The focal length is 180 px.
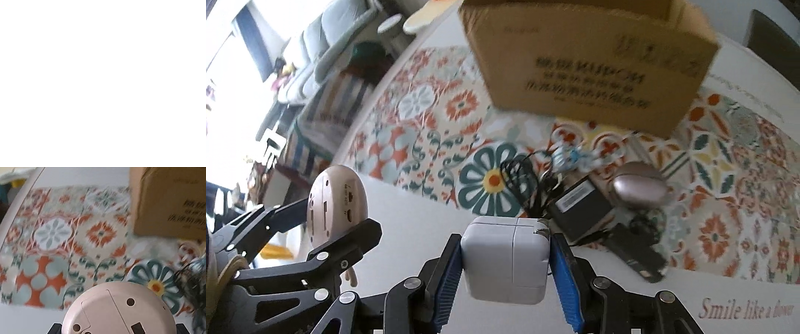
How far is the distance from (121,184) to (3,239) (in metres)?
0.29

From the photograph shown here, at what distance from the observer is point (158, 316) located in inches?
3.41

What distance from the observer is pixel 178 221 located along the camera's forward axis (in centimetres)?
26.7

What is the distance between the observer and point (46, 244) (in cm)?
31.5

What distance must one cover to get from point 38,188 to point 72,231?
0.19m

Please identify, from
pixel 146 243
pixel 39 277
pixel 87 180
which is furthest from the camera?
pixel 87 180

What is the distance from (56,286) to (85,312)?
0.18m

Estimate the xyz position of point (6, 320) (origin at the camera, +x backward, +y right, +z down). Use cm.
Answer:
(-23.8, -15.4, 10.3)

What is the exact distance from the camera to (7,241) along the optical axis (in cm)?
32.7

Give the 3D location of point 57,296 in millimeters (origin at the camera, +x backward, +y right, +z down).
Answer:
(-257, -68, 67)

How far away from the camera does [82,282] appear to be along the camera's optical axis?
26.9 cm

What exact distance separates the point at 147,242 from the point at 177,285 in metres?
0.09

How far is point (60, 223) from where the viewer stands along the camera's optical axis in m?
0.34

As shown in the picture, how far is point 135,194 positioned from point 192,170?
9.6 centimetres

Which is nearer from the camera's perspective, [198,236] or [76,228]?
[198,236]

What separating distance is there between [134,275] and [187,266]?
93 millimetres

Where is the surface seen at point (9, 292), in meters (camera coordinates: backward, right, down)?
(-0.265, -0.157, 0.063)

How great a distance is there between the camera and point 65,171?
0.46 metres

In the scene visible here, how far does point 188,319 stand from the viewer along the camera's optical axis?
0.740 ft

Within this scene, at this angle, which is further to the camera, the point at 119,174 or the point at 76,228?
the point at 119,174

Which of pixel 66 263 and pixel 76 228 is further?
pixel 76 228

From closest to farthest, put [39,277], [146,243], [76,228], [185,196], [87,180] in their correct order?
1. [185,196]
2. [39,277]
3. [146,243]
4. [76,228]
5. [87,180]

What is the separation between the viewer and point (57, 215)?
1.166ft
